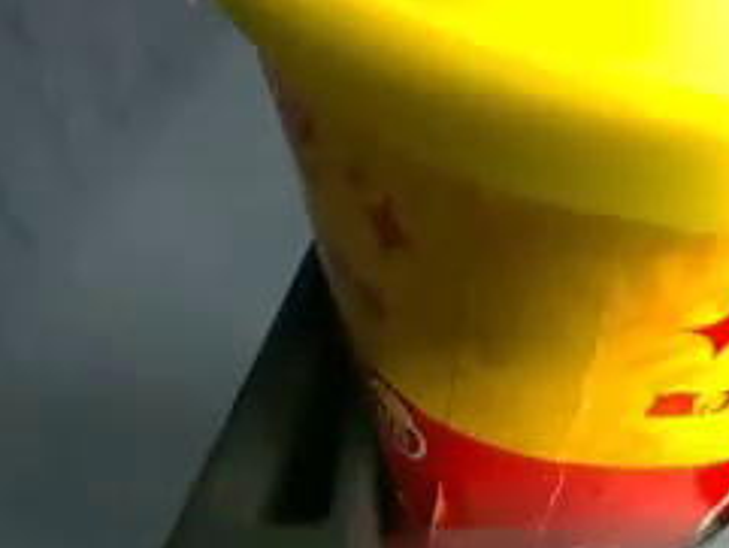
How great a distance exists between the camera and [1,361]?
0.907 ft

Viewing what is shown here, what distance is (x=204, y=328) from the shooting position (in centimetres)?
28.1

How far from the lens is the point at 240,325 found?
0.281m

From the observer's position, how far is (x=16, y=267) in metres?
0.296

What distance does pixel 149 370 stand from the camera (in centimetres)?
27.4

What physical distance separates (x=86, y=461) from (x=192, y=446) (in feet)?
0.086

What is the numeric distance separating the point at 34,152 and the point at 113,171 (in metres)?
0.023

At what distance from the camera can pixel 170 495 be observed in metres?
0.253

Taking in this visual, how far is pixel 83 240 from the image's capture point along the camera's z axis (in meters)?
0.301

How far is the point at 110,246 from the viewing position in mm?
299

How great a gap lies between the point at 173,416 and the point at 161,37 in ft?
0.477

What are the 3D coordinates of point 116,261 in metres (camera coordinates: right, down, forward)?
(-0.070, -0.003, 0.296)

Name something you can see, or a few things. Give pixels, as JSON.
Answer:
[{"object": "can", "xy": [657, 161]}]

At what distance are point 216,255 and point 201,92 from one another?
0.068m

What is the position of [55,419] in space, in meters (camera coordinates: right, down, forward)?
(-0.078, 0.037, 0.266)
